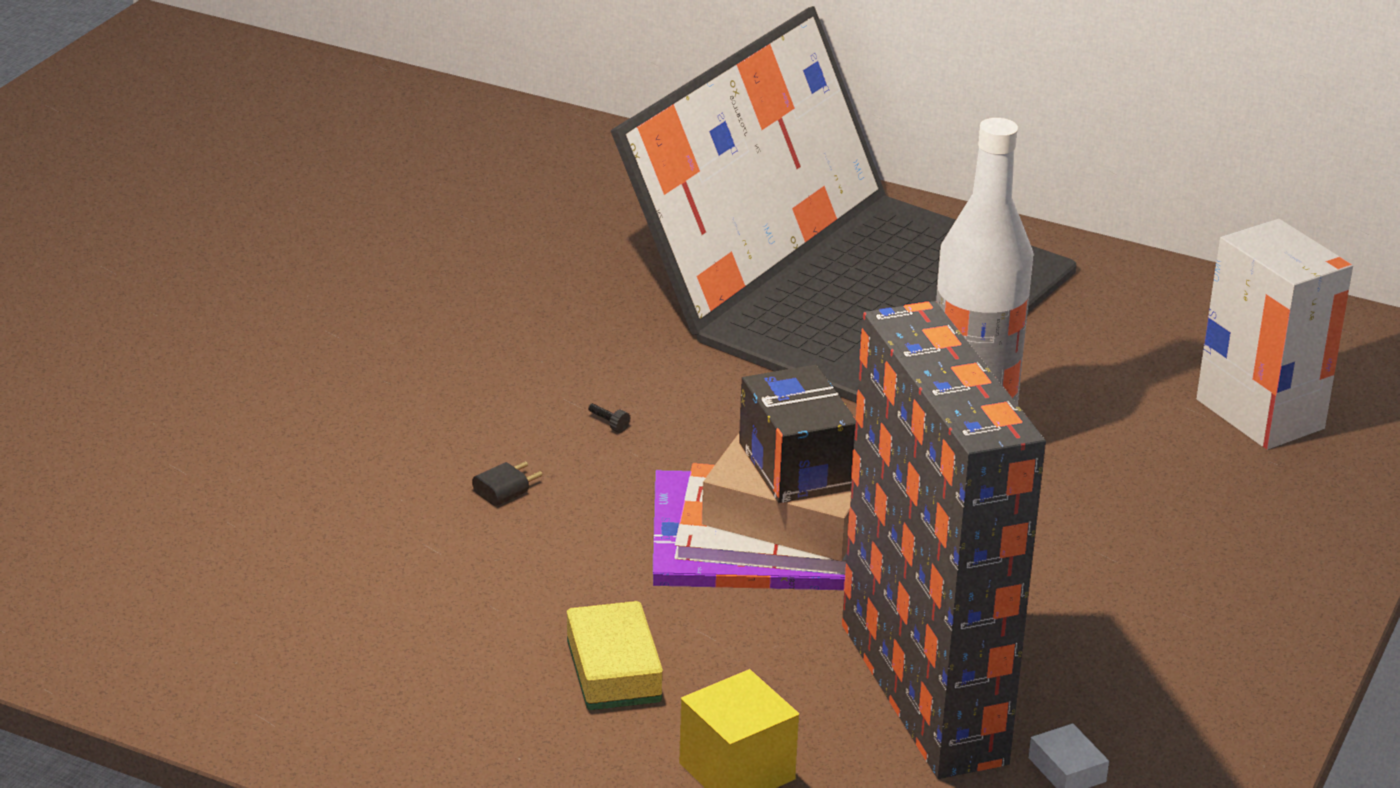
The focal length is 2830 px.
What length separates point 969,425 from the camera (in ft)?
6.305

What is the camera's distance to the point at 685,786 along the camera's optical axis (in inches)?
80.04

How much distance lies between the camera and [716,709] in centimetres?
201.2

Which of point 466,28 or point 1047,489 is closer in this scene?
point 1047,489

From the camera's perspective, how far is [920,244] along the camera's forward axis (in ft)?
8.806

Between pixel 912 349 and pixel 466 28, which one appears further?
pixel 466 28

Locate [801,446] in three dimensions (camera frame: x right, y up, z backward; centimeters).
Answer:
(7.9, -4.1, -219.1)

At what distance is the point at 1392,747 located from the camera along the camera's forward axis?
2879 mm

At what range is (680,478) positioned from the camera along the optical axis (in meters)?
2.341

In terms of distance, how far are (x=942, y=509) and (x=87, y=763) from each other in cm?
151.3

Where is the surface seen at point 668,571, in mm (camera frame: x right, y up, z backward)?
(-25, -140, -2231)

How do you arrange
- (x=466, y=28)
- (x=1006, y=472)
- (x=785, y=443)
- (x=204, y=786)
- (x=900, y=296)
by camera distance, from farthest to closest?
(x=466, y=28) → (x=900, y=296) → (x=785, y=443) → (x=204, y=786) → (x=1006, y=472)

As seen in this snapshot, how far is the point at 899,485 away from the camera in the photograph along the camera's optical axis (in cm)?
202.8

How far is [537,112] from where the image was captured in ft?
9.582

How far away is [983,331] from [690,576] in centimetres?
32.3

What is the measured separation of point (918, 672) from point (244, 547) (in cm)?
57.1

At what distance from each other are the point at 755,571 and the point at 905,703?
0.667 ft
